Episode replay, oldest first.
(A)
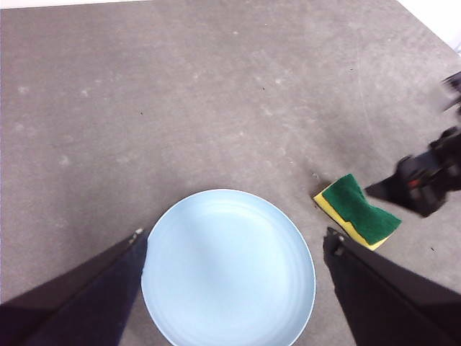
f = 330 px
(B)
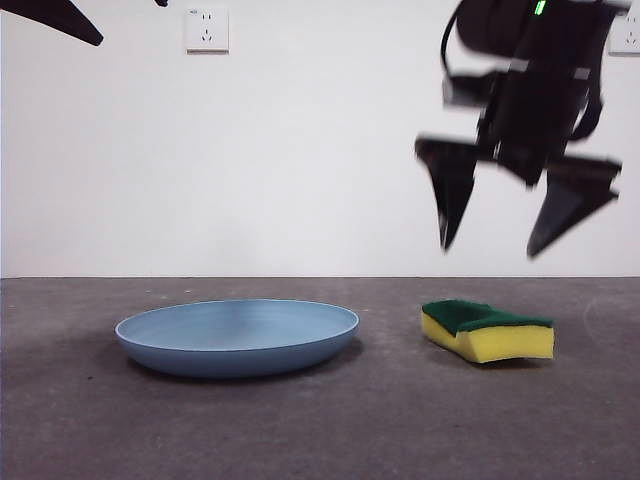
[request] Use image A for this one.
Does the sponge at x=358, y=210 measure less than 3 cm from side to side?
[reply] no
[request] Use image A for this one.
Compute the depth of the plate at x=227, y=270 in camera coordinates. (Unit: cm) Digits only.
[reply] 39
